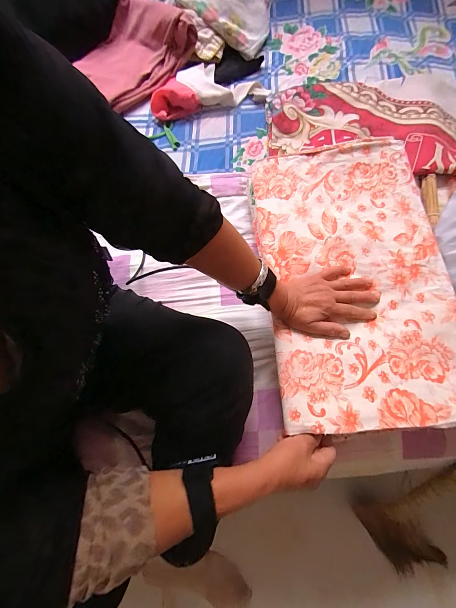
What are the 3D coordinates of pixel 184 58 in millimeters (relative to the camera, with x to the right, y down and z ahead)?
(-107, -632, 683)

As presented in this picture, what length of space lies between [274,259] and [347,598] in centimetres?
107.7

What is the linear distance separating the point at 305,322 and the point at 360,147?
35.5cm

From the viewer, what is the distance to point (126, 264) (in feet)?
1.858

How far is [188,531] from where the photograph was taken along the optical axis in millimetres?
308

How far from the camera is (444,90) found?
0.626 m

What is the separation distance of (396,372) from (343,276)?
0.169 m

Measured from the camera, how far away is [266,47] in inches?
26.88

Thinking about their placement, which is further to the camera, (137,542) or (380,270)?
(380,270)

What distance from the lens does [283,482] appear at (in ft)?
1.130

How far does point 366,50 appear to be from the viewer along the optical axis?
69.2 centimetres

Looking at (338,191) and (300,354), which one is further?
(338,191)

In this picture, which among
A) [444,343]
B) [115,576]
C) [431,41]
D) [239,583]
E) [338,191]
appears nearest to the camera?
[115,576]

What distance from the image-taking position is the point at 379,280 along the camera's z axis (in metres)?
0.455

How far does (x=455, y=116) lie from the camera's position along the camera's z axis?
2.008 ft

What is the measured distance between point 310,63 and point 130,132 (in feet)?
2.421

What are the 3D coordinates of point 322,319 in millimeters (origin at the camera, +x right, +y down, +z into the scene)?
(155, 23, 442)

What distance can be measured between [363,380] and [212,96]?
2.346 ft

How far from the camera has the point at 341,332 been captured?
1.432 ft

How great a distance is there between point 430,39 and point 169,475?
3.989 ft

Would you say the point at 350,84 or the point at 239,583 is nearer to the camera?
the point at 239,583

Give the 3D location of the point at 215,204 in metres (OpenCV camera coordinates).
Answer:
(-0.012, -0.113, 0.307)

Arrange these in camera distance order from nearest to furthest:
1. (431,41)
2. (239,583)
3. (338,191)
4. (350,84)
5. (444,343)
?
(444,343), (338,191), (239,583), (350,84), (431,41)
